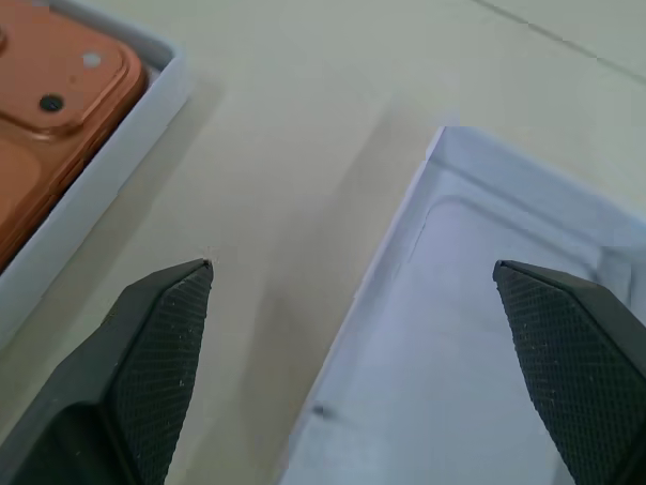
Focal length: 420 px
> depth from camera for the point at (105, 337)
Approx. 63mm.
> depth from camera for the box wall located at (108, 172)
Approx. 133mm.
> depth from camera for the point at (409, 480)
Approx. 123mm.
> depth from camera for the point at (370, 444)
Approx. 125mm.
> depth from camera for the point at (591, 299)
Approx. 73mm.
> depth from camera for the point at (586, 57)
Approx. 229mm.
